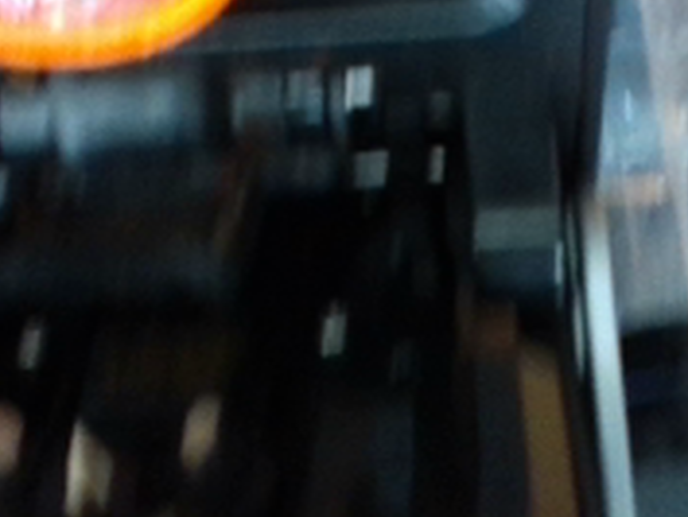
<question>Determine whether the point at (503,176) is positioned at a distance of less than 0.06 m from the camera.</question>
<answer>no</answer>
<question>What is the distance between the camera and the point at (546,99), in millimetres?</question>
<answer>The point at (546,99) has a depth from the camera of 151 mm.</answer>
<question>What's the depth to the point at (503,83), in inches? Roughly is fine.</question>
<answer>The depth of the point at (503,83) is 6 in.</answer>
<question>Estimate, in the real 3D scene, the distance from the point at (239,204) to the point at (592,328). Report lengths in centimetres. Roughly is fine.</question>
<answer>The point at (239,204) and the point at (592,328) sit about 5 cm from each other.</answer>
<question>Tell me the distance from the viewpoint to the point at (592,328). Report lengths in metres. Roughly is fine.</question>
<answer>The distance from the camera to the point at (592,328) is 0.15 m.</answer>
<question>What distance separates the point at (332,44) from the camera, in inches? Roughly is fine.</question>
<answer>The distance between the lens and the point at (332,44) is 6 in.</answer>
